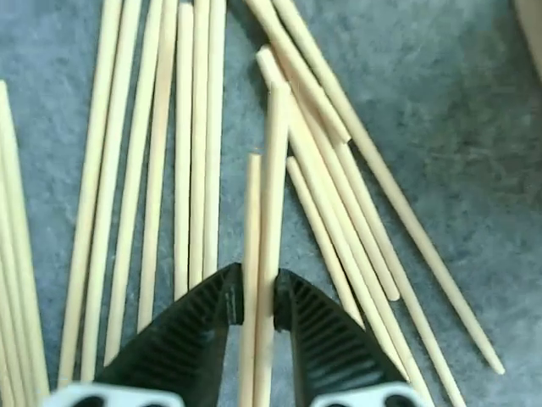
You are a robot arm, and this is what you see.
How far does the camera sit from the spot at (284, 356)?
approx. 17 cm
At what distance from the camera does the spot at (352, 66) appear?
approx. 15 cm
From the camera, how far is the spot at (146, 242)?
approx. 16 cm
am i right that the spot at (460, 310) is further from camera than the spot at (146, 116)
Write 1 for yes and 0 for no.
1
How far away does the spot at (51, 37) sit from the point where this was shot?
approx. 14 cm
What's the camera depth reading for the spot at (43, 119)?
approx. 15 cm
